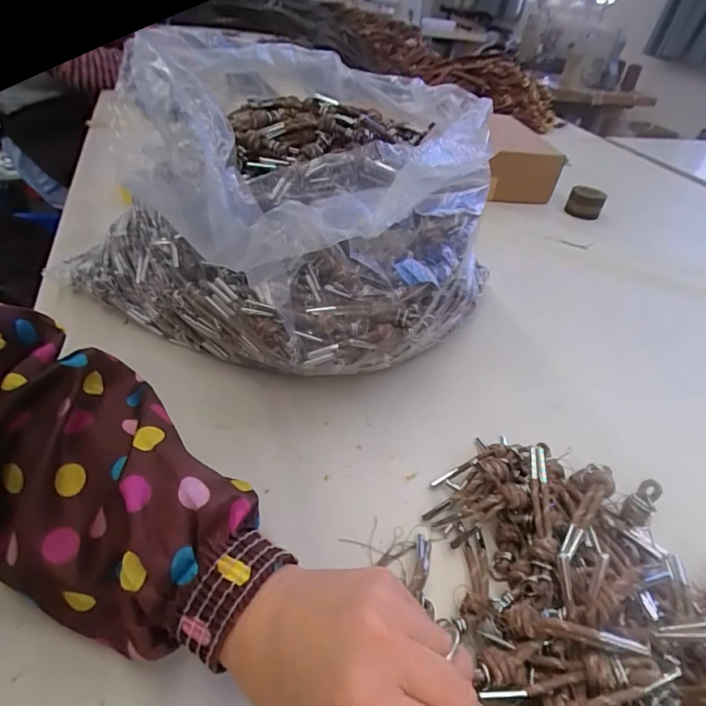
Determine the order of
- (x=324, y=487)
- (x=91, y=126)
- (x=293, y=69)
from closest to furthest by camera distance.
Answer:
(x=324, y=487)
(x=293, y=69)
(x=91, y=126)

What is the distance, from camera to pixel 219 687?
0.24 meters

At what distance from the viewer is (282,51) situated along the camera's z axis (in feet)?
1.60

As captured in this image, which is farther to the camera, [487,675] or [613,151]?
[613,151]

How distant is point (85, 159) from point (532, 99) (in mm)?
1101

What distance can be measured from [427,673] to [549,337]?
41.7 cm

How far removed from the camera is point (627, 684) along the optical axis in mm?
234

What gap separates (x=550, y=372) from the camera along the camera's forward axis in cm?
49.7

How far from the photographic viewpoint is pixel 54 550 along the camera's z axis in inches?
9.24

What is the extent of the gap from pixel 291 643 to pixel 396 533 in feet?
0.46

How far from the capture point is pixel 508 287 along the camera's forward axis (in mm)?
569

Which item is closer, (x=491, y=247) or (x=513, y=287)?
(x=513, y=287)

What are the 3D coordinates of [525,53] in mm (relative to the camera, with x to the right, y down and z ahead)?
(743, -1289, 2018)

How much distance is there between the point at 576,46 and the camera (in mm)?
2194

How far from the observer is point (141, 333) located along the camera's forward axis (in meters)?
0.45

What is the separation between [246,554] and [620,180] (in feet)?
3.67

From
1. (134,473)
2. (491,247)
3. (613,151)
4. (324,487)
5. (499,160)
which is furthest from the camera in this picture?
(613,151)

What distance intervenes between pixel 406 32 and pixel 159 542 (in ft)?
5.95

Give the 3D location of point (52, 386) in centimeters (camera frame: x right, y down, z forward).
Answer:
(-16.9, 1.9, 26.4)

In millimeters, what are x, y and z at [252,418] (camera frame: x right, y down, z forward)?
(-83, 54, 386)

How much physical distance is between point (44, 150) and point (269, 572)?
1.54 meters

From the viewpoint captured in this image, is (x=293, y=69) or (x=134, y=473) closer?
(x=134, y=473)

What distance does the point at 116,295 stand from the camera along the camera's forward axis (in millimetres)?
461
